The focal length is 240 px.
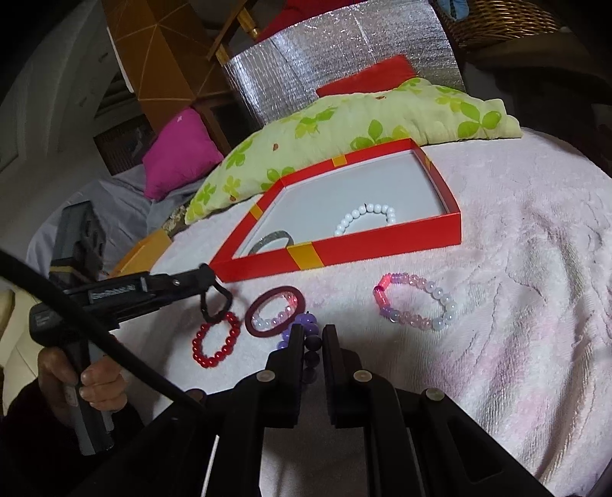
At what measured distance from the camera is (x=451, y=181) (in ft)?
0.802

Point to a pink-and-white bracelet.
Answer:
(444, 302)

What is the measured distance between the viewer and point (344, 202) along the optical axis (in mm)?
293

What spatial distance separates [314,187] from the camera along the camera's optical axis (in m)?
0.383

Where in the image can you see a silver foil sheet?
(344, 50)

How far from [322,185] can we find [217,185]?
0.348 meters

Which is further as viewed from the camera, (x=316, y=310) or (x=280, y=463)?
(x=316, y=310)

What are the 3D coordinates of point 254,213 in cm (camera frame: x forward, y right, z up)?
(36.0, -8.8, 9.0)

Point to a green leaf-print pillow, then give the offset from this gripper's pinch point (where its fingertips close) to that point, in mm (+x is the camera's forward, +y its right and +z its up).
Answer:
(344, 119), offset (273, 69, 341)

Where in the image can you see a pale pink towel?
(516,268)

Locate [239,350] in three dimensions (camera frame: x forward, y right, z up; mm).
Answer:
(185, -60, -69)

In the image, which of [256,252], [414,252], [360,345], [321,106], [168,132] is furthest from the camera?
[168,132]

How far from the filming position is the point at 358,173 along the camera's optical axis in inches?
13.85

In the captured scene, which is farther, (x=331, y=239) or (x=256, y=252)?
(x=256, y=252)

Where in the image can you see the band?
(216, 302)

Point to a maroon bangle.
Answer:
[302,302]

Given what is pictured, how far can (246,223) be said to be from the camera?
338 mm

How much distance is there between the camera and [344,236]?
0.614 feet

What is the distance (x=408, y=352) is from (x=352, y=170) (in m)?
0.332

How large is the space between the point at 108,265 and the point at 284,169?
674 millimetres

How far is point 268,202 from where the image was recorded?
0.397m

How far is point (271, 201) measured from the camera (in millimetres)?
405

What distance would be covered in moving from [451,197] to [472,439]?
0.619 ft
